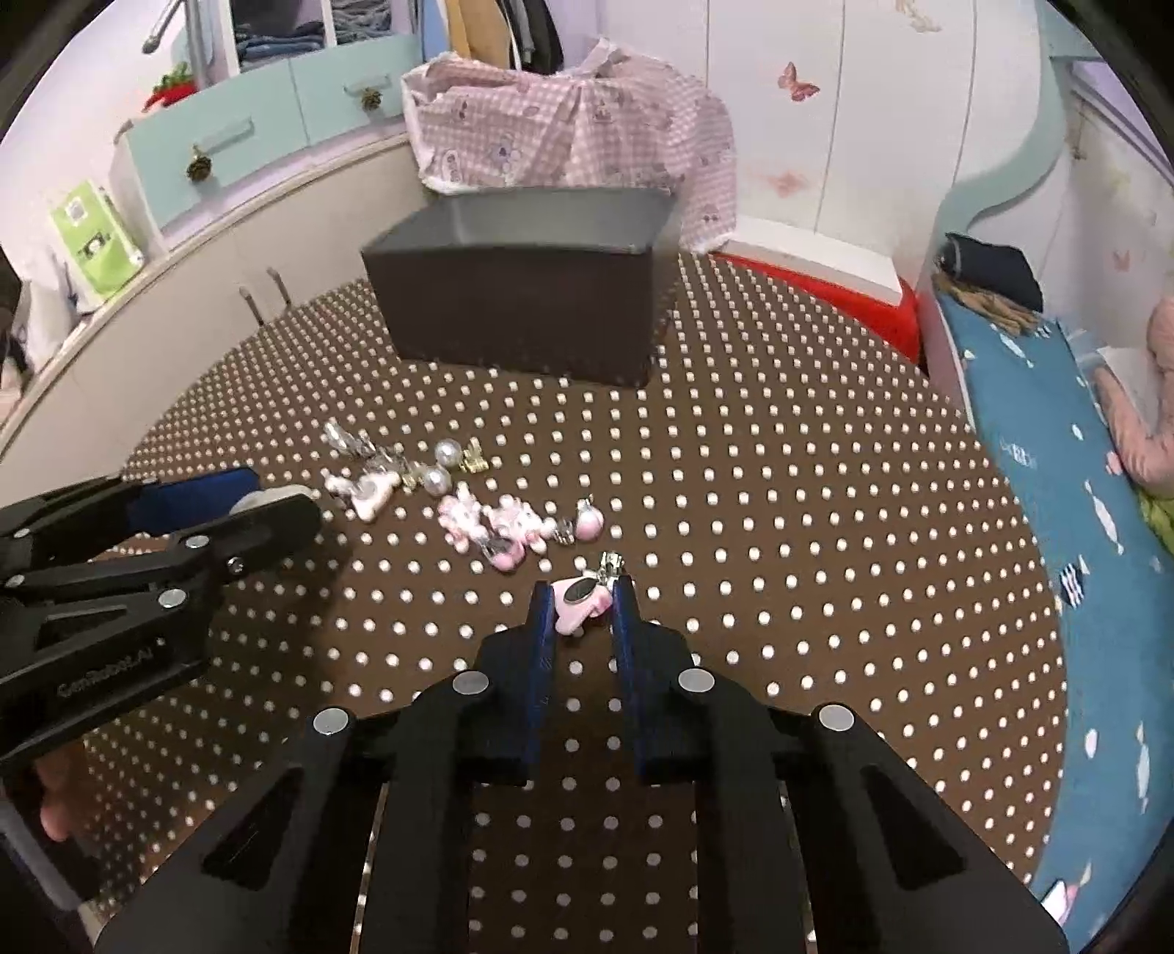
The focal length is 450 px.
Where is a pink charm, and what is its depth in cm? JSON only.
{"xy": [588, 521], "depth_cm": 15.2}
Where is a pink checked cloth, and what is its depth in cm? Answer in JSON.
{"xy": [617, 120], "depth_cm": 64.9}
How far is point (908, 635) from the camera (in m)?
0.120
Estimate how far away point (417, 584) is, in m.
0.150
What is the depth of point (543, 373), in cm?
21.5
